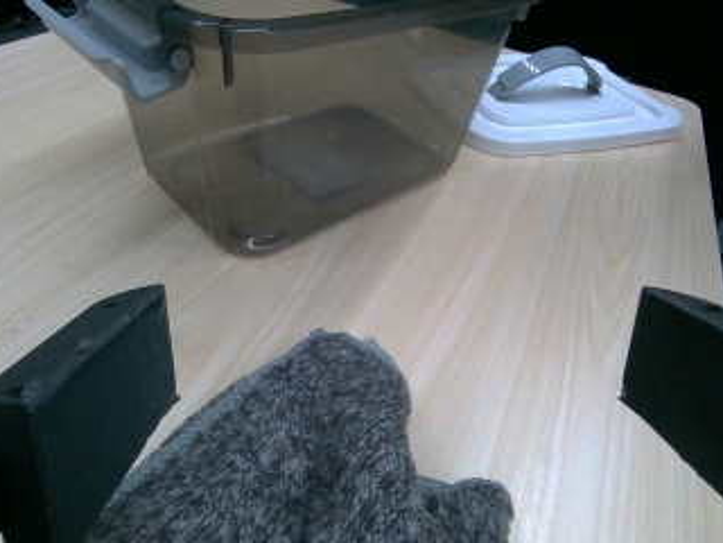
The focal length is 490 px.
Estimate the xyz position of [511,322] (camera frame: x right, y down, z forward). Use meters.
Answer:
(0.080, 0.027, 0.263)

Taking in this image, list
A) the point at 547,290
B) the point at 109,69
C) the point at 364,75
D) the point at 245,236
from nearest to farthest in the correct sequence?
the point at 109,69 < the point at 364,75 < the point at 245,236 < the point at 547,290

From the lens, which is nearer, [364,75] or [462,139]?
[364,75]

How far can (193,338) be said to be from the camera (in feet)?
0.754

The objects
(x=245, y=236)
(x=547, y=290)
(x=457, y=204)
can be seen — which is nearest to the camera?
(x=245, y=236)

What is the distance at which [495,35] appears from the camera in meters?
0.286

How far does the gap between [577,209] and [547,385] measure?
166 mm

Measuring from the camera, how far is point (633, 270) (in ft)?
1.013

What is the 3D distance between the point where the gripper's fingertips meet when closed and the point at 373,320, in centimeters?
14.0

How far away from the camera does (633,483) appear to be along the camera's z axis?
0.205 metres

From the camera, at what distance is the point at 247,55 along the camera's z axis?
0.604ft

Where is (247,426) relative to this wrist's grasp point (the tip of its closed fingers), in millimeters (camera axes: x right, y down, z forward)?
(-50, 49, 66)

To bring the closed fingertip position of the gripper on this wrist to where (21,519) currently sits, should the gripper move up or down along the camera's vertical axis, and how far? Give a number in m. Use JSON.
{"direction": "down", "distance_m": 0.022}

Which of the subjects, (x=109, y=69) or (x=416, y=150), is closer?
(x=109, y=69)

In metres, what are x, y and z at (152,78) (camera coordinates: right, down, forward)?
(-0.081, -0.075, 0.189)

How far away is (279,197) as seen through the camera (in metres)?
0.250

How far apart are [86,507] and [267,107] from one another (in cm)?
17.5

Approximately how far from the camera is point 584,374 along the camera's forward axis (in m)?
0.244

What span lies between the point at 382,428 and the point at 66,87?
1.274 feet

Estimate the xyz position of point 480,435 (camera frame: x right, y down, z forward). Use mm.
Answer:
(51, 71, 212)

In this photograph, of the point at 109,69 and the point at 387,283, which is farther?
the point at 387,283

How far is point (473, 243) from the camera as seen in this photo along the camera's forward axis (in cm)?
30.8

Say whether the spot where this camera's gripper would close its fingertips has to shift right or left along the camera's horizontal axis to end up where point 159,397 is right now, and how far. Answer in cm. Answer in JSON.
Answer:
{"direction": "left", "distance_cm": 4.3}

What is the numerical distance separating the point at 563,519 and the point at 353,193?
0.193m

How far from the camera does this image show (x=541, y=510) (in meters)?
0.192

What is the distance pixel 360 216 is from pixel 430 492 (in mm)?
179

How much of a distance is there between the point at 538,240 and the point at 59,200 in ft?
0.976
